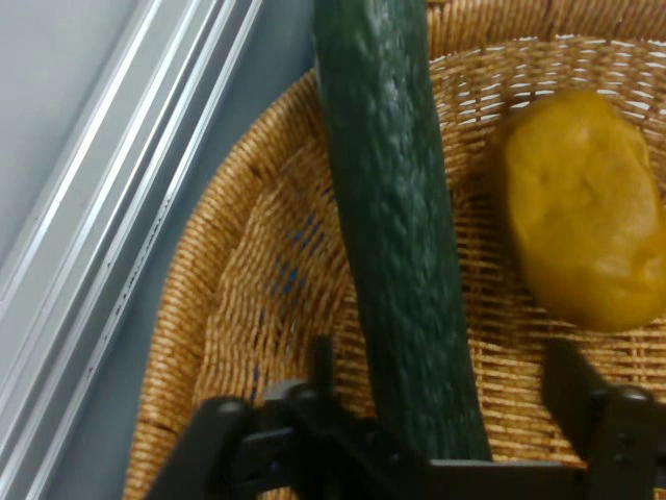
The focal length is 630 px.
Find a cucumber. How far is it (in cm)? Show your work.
Pixel: (370, 42)
Edges: (343, 238), (451, 222)
Apparent size = √((451 − 343)² + (238 − 222)²) = 109 px
True size ≈ 3.3 cm
Distance = focal length × true size / apparent size = 630 × 3.3 / 109 = 19.1 cm
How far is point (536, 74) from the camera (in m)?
0.256
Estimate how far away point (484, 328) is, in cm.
25.5
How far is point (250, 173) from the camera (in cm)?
24.7
